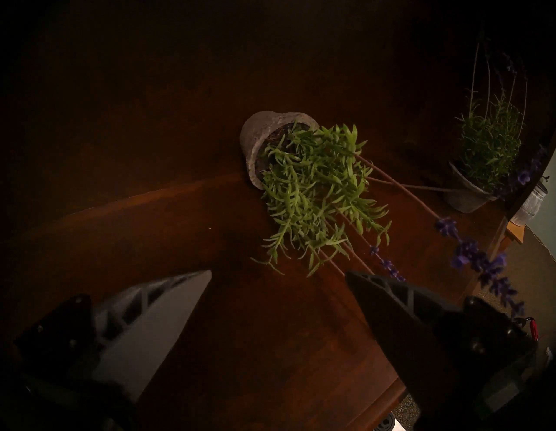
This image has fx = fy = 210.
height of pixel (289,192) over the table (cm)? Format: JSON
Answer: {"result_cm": 5.5}
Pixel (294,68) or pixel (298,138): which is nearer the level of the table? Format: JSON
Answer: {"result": "pixel (298,138)"}
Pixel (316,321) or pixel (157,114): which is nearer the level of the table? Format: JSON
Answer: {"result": "pixel (316,321)"}
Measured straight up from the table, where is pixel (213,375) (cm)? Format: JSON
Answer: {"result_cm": 0.0}
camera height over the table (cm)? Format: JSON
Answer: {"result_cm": 16.9}
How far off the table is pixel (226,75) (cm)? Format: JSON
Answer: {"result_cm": 12.3}
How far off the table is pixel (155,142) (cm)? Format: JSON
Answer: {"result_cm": 6.1}
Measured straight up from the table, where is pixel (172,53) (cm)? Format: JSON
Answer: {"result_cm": 14.5}
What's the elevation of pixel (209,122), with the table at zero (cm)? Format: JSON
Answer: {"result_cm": 7.4}
